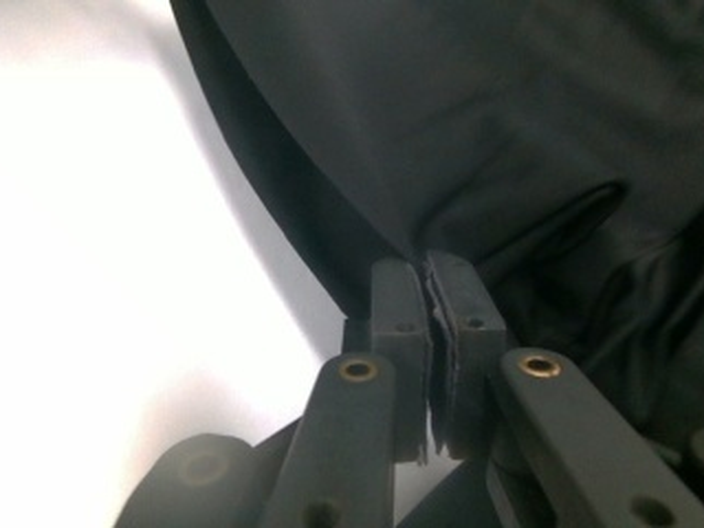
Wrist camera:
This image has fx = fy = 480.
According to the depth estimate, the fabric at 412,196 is 162 mm from the camera.
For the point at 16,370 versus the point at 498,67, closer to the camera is the point at 16,370.
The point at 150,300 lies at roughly 152 mm from the camera.
